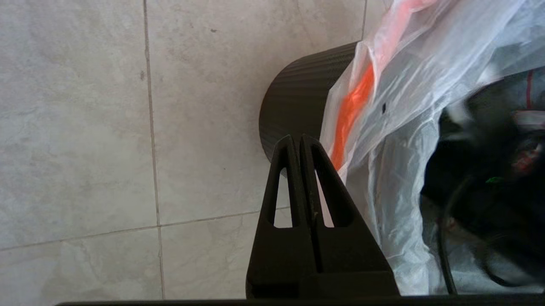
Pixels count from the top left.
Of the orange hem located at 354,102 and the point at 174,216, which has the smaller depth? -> the orange hem located at 354,102
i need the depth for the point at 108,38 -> ~30.1 cm
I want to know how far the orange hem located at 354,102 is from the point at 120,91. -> ~28.4 cm
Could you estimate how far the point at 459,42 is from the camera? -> ~13.0 cm
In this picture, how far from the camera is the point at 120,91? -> ~31.6 cm
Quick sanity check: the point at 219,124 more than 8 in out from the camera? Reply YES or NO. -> YES
